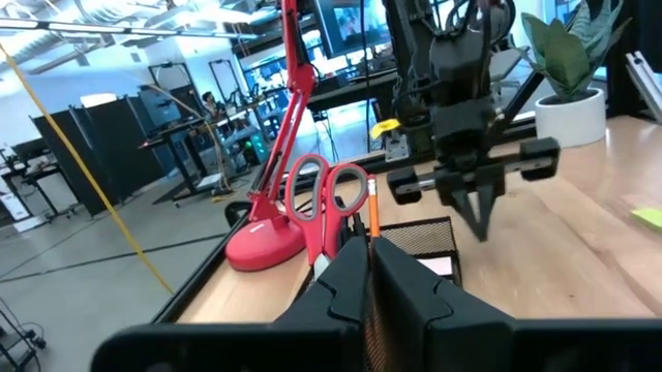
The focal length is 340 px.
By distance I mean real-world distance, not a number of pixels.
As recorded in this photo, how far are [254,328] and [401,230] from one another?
35.6 centimetres

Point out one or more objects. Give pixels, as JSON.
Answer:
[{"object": "orange pencil", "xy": [374, 215]}]

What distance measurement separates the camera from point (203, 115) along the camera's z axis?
4.014m

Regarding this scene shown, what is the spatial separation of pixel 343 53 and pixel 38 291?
3.389m

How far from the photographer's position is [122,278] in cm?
263.2

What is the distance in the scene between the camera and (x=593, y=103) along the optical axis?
0.514 meters

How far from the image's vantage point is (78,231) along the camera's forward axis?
428.5cm

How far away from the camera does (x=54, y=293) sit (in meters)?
2.738

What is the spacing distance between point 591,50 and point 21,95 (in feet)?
19.848

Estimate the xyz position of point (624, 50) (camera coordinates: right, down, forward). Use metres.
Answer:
(0.480, -0.230, 0.548)

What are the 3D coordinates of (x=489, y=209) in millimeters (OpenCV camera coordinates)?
(163, 21, 350)

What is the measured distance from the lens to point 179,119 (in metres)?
3.867

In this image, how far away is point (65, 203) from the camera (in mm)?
4777

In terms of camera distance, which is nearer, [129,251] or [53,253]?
[129,251]

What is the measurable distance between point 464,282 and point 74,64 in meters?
5.506

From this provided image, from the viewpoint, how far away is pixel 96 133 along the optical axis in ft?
13.606

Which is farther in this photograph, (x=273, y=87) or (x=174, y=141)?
(x=273, y=87)

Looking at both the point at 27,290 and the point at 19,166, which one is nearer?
the point at 27,290
